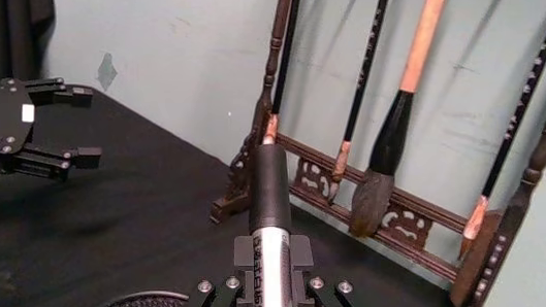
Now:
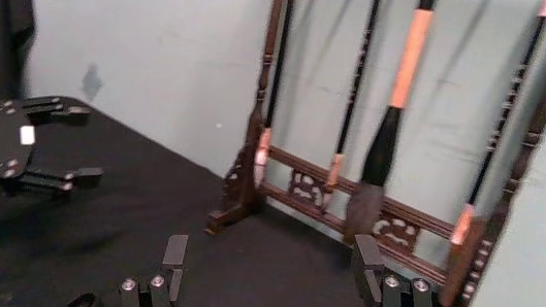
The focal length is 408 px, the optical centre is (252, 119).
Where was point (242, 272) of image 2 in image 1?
hidden
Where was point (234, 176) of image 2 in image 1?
[240, 164]
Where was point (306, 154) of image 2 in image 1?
[314, 142]
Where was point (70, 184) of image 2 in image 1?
[68, 163]
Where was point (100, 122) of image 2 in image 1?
[111, 109]
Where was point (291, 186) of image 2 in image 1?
[298, 176]
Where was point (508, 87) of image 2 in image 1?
[528, 70]
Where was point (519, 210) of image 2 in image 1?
[536, 204]
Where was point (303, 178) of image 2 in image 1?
[311, 167]
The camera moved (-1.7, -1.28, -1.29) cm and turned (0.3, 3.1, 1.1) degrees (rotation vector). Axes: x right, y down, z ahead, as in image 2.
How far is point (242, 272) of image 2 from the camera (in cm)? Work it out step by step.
In image 1: hidden, so can't triangulate
Depth ~ 41.2 cm
